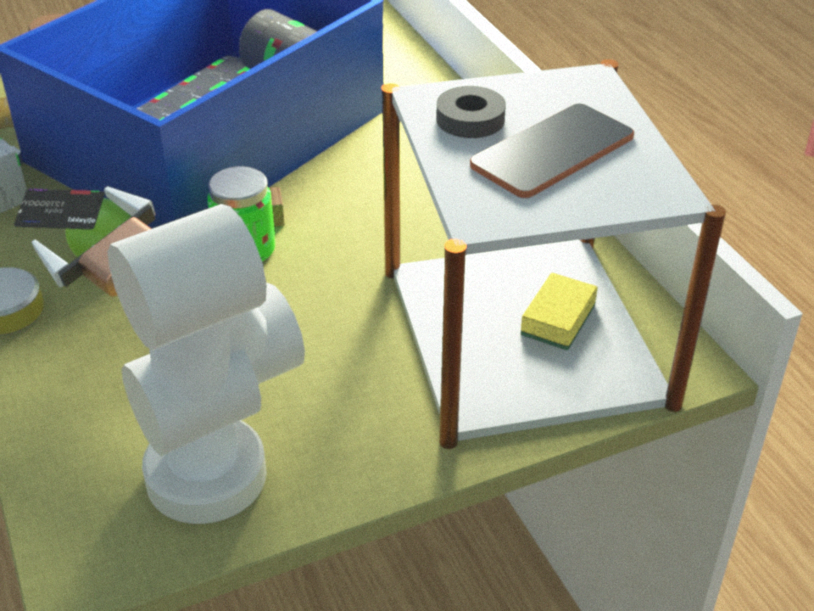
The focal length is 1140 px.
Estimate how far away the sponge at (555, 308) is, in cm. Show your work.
Real size ≈ 6.1 cm
Opposite edges: (535, 296), (582, 324)
Size in pixels = √((582 - 535)² + (324 - 296)²) = 55 px
Distance = focal length × real size / size in pixels = 1140 × 6.1 / 55 = 126.4 cm
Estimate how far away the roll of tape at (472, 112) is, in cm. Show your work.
Real size ≈ 6.8 cm
Opposite edges: (436, 112), (505, 112)
Size in pixels = 505 - 436 = 69 px
Distance = focal length × real size / size in pixels = 1140 × 6.8 / 69 = 112.3 cm
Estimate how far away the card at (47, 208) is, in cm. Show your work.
Real size ≈ 8.5 cm
Opposite edges: (20, 207), (99, 210)
Size in pixels = √((99 - 20)² + (210 - 207)²) = 79 px
Distance = focal length × real size / size in pixels = 1140 × 8.5 / 79 = 122.7 cm
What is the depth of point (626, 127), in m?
1.112
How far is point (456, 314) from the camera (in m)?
1.022
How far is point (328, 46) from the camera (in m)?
1.463
